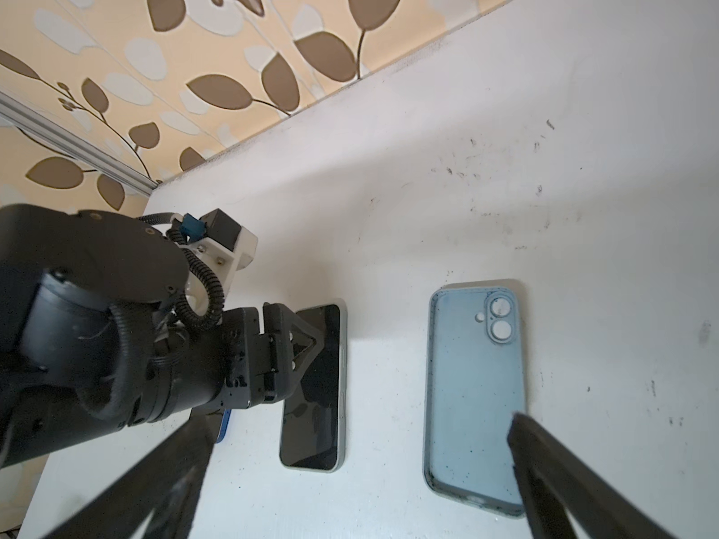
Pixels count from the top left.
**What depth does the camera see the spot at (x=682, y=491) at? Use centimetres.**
Somewhere near 17.4 centimetres.

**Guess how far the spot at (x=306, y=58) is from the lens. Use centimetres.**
The spot at (x=306, y=58) sits about 49.1 centimetres away.

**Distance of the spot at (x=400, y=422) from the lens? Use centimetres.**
26.6 centimetres.

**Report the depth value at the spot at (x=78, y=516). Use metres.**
Maybe 0.061 metres.

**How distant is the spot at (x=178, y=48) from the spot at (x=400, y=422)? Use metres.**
Somewhere around 0.617 metres.

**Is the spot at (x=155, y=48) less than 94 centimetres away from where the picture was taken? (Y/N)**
Y

